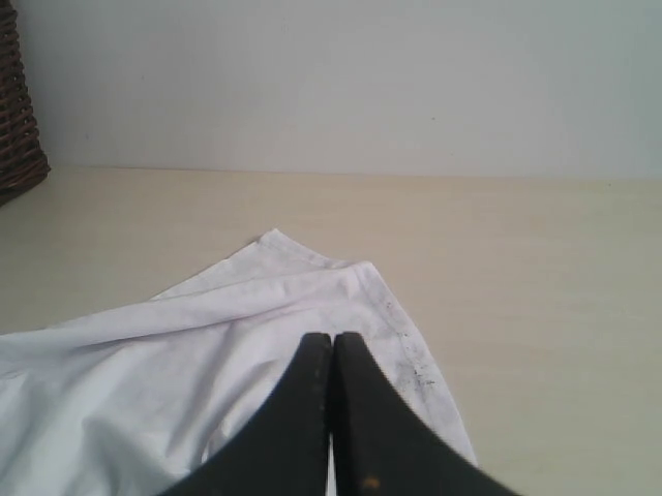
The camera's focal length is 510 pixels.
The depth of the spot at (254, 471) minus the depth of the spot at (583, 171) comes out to -59.6 centimetres.
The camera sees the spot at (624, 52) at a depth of 56.8 centimetres.
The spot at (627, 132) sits 62.8 centimetres from the camera.
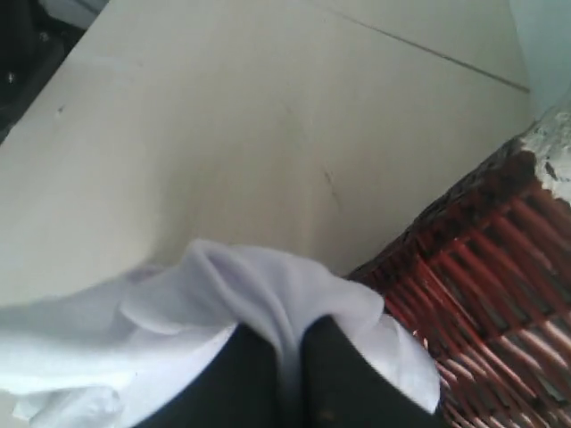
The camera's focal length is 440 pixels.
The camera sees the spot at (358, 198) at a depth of 53.0 centimetres.
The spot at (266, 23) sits 65.8 centimetres from the camera.
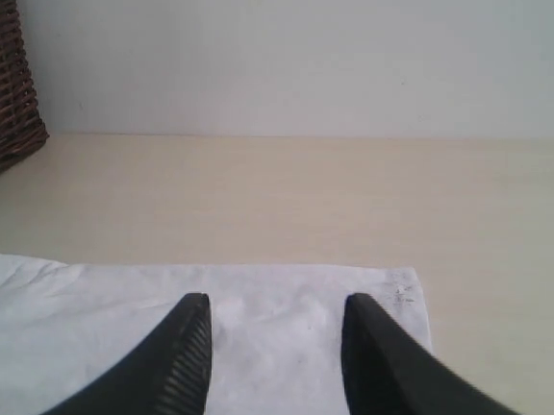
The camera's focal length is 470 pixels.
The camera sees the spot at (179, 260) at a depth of 44.1 centimetres.
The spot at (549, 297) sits 40.4 centimetres from the camera.
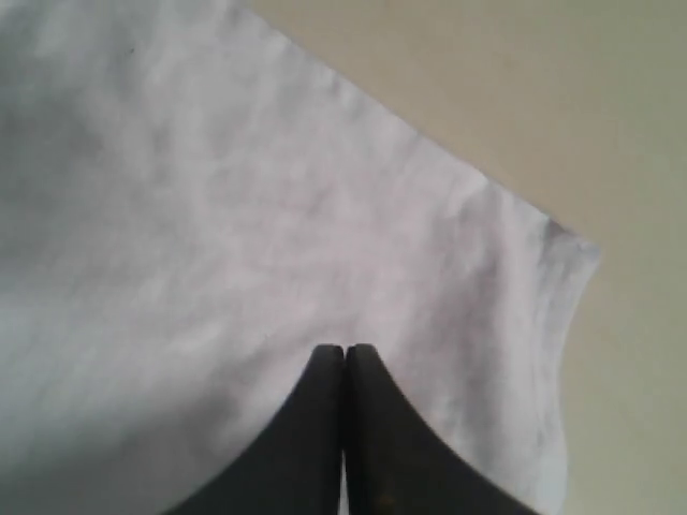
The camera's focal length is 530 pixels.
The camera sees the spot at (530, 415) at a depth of 21.9 centimetres.
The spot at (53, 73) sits 15.0 centimetres from the camera.
